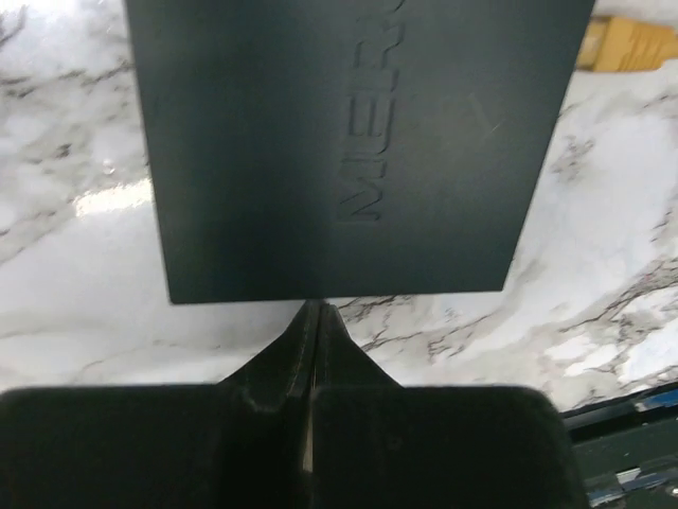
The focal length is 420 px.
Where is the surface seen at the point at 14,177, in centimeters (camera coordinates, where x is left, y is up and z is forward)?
(8.8, 2.2, 11.1)

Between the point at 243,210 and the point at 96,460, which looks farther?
the point at 243,210

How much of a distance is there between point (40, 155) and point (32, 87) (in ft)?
0.06

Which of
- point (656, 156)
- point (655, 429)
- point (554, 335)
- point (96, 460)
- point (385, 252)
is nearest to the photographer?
point (96, 460)

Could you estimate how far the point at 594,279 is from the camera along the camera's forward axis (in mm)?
171

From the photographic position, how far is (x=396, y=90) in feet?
0.30

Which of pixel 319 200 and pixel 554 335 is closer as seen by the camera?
pixel 319 200

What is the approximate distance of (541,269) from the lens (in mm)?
163

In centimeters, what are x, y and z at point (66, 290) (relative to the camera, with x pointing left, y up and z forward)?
(8.7, -1.0, 13.0)

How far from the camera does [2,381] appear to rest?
143 millimetres

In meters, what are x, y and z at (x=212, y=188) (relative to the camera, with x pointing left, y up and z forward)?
(0.030, 0.017, 0.096)

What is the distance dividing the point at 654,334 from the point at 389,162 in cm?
17.9

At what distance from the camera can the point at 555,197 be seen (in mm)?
146

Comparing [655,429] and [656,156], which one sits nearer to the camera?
[656,156]

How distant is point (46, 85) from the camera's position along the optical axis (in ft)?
0.33

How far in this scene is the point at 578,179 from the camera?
5.67 inches

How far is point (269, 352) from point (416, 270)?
4.8cm

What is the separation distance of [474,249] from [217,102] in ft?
0.26

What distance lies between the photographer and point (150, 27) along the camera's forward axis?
0.08 meters

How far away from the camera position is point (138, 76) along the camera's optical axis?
0.08 meters

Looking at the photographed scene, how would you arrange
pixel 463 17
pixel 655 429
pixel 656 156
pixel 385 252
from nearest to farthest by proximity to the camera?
pixel 463 17
pixel 385 252
pixel 656 156
pixel 655 429
